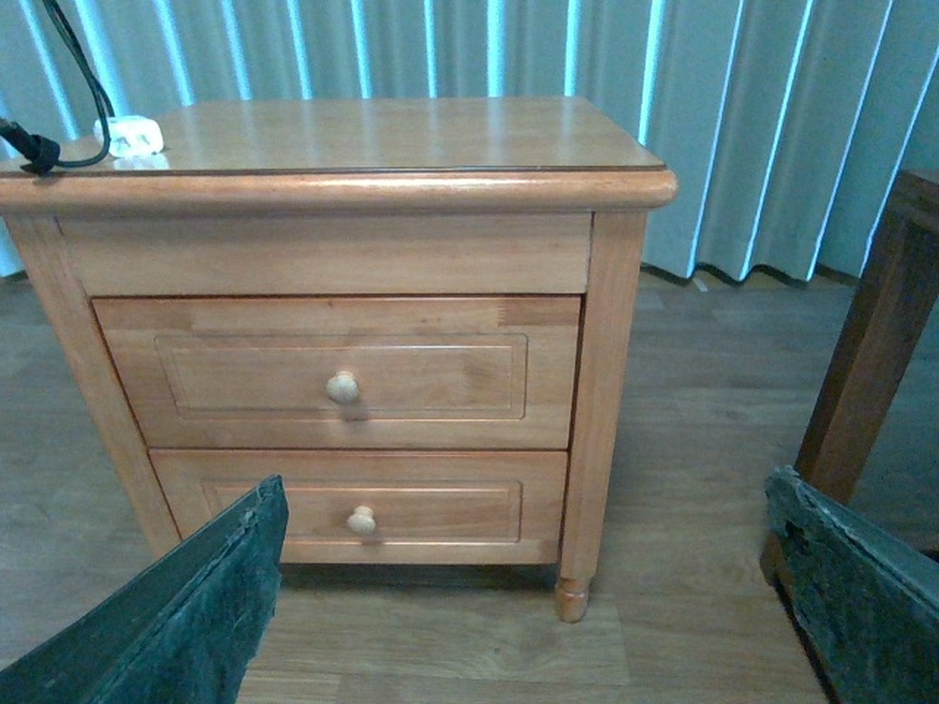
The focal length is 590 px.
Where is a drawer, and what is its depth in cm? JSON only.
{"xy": [220, 373], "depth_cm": 47.4}
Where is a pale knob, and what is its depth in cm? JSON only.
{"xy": [360, 521], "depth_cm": 53.8}
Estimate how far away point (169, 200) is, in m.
0.390
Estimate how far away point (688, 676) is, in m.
0.586
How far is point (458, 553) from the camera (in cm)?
58.1
